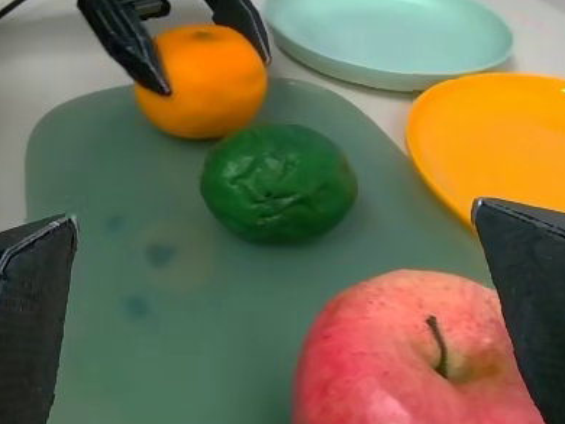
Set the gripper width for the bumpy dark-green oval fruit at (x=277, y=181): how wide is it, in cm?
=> 7.3cm.
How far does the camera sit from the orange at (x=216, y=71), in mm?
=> 306mm.
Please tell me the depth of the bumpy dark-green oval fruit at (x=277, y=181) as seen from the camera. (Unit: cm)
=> 25.6cm.
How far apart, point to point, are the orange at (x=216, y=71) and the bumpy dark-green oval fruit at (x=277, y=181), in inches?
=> 3.3in.
